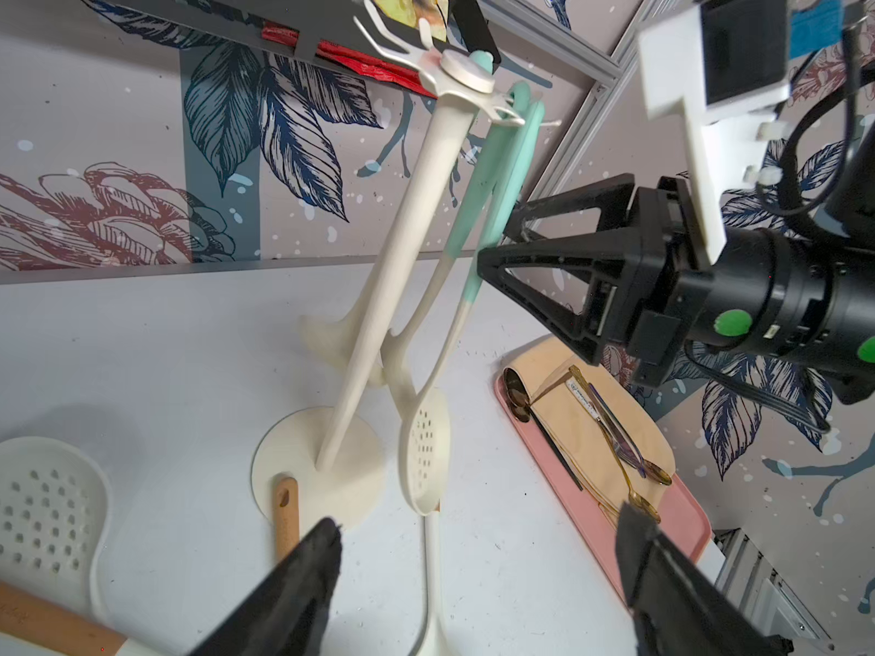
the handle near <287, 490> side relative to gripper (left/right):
left
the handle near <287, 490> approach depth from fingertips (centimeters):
19.9
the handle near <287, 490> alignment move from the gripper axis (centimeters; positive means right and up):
(-19.5, -22.5)
